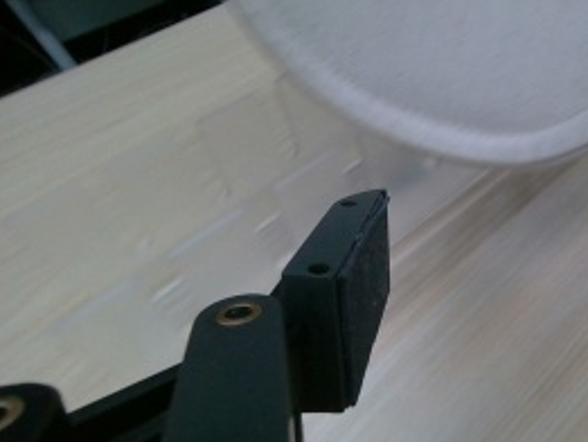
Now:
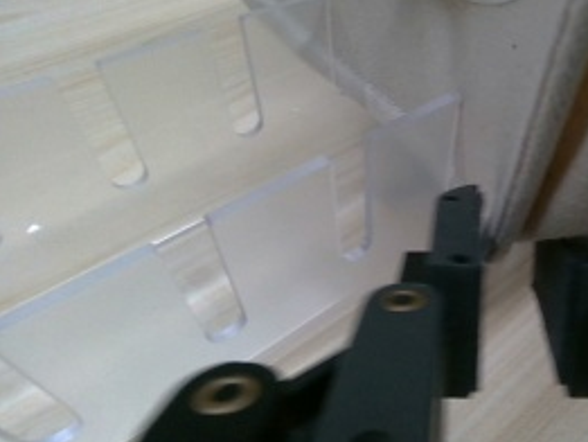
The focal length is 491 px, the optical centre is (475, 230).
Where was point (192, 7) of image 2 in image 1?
[241, 86]
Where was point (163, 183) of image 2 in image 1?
[239, 200]
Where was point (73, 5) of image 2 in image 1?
[160, 101]
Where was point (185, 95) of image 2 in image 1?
[248, 137]
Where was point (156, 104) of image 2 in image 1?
[231, 145]
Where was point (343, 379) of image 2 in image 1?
on the gripper
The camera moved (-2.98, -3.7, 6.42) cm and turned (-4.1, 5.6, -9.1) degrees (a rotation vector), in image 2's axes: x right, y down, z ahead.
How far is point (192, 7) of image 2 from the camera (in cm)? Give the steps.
Match in image 1: (241, 86)
Lens distortion: small
Without the rotation = (241, 86) rotated by (4.1, -5.6, 9.1) degrees = (203, -4)
Shift in x = 203 − 192 = 11 px
Pixels from centre = 203 − 475 = -272 px
Depth = (focal length × move right − pixels from centre × move ahead) / shift = (491 × (-2.98) − (-272) × 6.42) / 11 = (-1463.18 − (-1746.24)) / 11 = 283.06 / 11 = 25.7 cm
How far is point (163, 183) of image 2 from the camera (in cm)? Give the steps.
Match in image 1: (239, 200)
Lens distortion: small
Without the rotation = (239, 200) rotated by (4.1, -5.6, 9.1) degrees = (186, 119)
Shift in y = 119 − 183 = -64 px
Pixels from centre = 119 − 230 = -111 px
Depth = (focal length × move down − pixels from centre × move ahead) / shift = (491 × (-3.7) − (-111) × 6.42) / (-64) = (-1816.7 − (-712.62)) / (-64) = -1104.08 / (-64) = 17.3 cm
